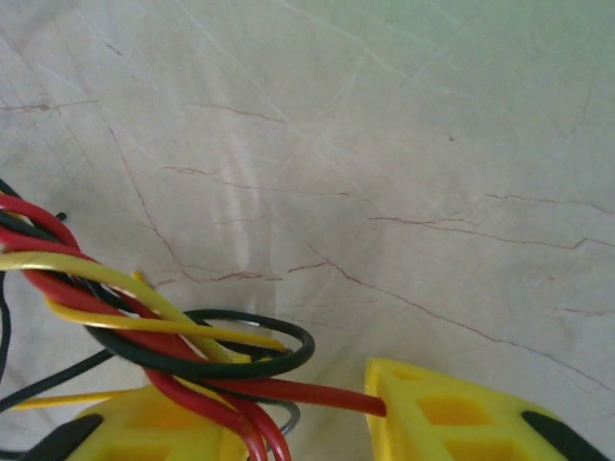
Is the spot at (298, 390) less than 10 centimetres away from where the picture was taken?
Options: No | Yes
Yes

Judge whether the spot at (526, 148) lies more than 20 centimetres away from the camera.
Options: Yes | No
No

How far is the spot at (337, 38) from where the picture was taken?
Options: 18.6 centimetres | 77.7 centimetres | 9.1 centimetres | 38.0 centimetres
9.1 centimetres

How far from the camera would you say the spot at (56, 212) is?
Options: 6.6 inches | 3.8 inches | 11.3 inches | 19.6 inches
3.8 inches

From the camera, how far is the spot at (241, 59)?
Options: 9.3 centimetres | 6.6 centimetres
9.3 centimetres

